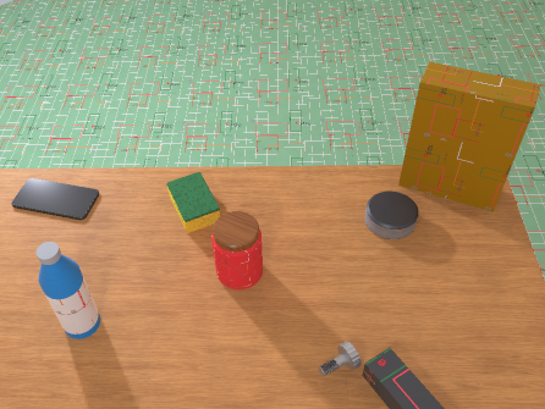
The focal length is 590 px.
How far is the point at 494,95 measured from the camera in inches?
35.36

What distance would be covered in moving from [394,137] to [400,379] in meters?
1.76

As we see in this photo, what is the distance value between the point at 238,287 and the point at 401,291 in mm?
253

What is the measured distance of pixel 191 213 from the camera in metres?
1.01

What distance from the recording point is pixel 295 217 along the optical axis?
104.7 cm

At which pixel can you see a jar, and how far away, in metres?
[237,249], 0.868 metres

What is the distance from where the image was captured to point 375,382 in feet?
2.69

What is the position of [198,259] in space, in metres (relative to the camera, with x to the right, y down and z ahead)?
(-0.125, 0.092, 0.989)

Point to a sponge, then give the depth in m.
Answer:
(193,202), 1.025 m

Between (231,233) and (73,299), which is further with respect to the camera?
(231,233)

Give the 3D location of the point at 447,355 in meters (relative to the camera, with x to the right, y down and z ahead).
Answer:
(0.248, 0.216, 0.873)

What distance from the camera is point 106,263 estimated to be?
0.98 metres

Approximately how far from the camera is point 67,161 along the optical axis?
239.4cm

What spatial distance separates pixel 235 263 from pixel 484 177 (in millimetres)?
439

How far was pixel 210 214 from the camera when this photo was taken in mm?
1016

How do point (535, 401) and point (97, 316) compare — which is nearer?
point (535, 401)

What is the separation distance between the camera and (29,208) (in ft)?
3.47

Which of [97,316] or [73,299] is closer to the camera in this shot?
[73,299]

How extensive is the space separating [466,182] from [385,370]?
0.38m
